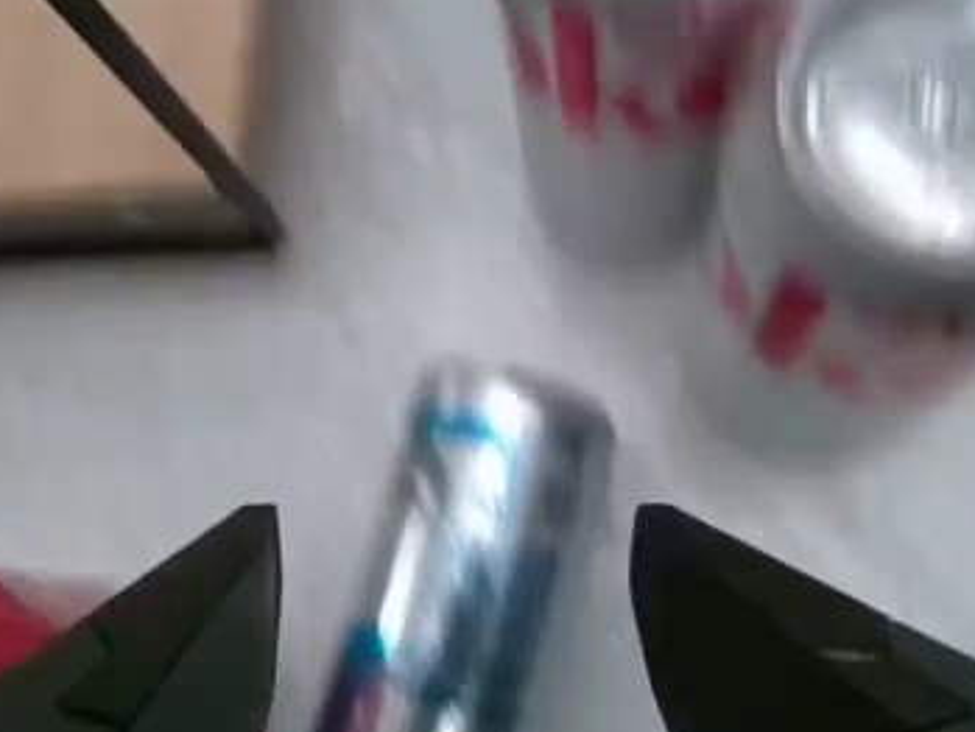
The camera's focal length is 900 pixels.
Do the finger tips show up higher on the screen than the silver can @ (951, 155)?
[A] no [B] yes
A

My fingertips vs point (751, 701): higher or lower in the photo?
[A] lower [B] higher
B

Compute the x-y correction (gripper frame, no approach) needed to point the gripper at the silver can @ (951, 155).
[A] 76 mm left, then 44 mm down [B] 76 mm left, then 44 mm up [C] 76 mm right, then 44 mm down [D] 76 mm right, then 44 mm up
D

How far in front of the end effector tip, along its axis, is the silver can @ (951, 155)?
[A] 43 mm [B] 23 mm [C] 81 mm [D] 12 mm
A

